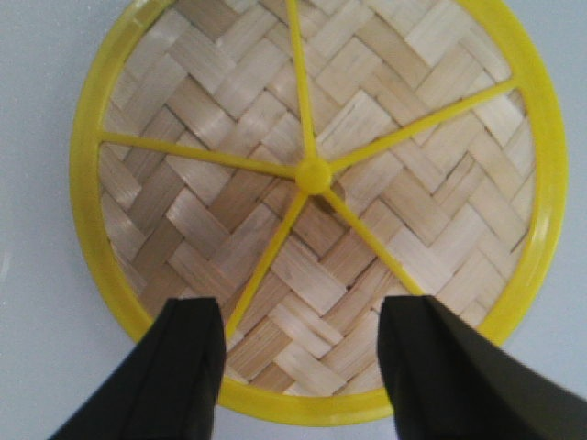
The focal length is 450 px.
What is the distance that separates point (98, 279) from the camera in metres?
0.205

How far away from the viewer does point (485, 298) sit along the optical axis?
7.73 inches

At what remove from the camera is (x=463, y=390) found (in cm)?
7.9

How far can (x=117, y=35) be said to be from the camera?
20.0 cm

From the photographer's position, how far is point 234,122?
0.607ft

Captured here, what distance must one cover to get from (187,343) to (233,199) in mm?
99

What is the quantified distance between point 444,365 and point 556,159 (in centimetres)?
14.8

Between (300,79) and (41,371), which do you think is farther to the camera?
(41,371)

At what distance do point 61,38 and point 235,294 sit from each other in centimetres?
15.1

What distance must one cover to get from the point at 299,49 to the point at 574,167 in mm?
142

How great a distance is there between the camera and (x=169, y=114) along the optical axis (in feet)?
0.629

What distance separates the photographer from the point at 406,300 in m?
0.108

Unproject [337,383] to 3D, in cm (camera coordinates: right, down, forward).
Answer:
(2.0, 7.7, 20.0)

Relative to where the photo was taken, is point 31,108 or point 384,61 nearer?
point 384,61

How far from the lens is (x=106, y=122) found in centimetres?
19.9

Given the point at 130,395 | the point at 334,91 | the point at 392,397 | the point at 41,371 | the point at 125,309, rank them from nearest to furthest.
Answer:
the point at 130,395
the point at 392,397
the point at 334,91
the point at 125,309
the point at 41,371

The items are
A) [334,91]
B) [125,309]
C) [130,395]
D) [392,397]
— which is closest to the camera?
[130,395]

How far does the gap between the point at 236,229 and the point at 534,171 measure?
13.0cm

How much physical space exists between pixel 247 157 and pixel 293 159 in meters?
0.019

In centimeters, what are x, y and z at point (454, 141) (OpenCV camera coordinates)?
(6.7, -2.8, 18.6)

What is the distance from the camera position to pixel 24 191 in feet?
0.732

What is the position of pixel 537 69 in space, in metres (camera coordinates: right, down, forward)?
(0.106, -0.060, 0.195)

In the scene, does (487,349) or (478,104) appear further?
(478,104)
